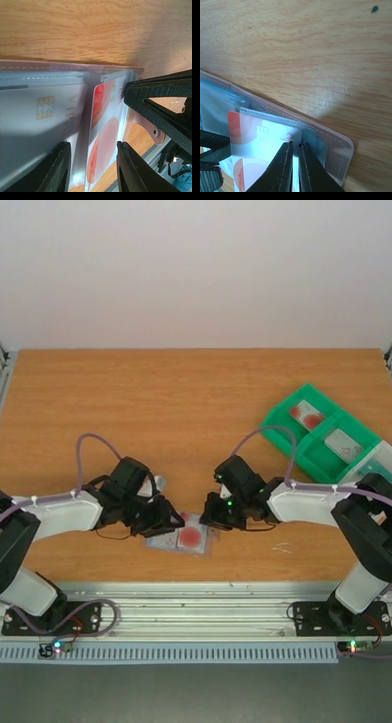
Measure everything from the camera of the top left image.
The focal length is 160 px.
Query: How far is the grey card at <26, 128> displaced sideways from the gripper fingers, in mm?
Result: 32 mm left
